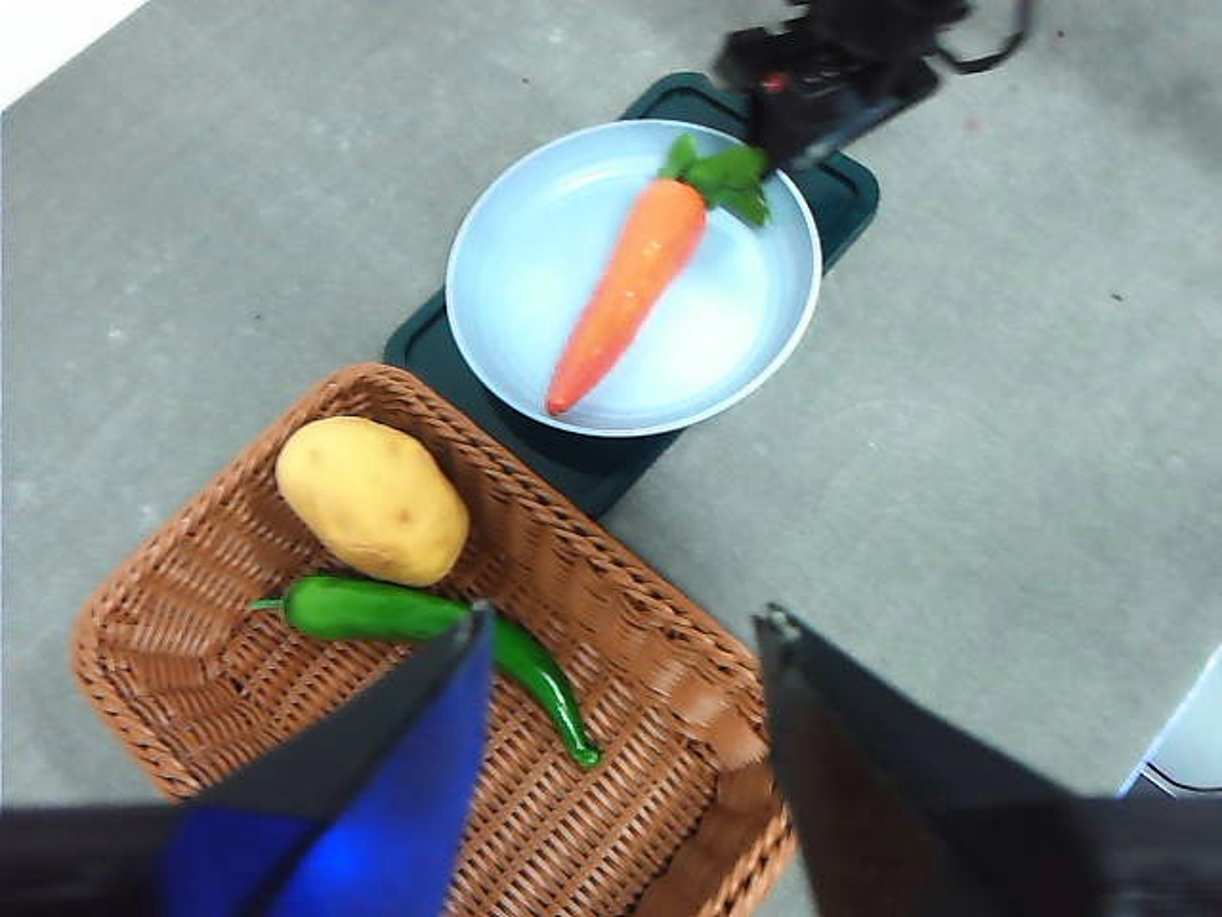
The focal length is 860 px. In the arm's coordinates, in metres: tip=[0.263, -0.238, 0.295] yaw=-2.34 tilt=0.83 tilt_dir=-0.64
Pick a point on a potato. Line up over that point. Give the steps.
Potato: at (373, 501)
Going straight down, the gripper lands at: (716, 800)
Error right in the image ≈ -0.139 m
Error up in the image ≈ 0.118 m
Image right, in the arm's axes = (cos(yaw), sin(yaw)) = (cos(-2.34), sin(-2.34)) = (-0.696, -0.718)
Image up, in the arm's axes = (-sin(yaw), cos(yaw)) = (0.718, -0.696)
Move = error right · image right + error up · image up = -0.139 · (-0.696, -0.718) + 0.118 · (0.718, -0.696) = (0.181, 0.018) m
Goal = tip + move = (0.263, -0.238) + (0.181, 0.018) = (0.444, -0.220) m
Length of the move = √(0.181² + 0.018²) = 0.182 m
Lined up to begin with (within 0.02 m)? 0.182 ≥ 0.02, so no
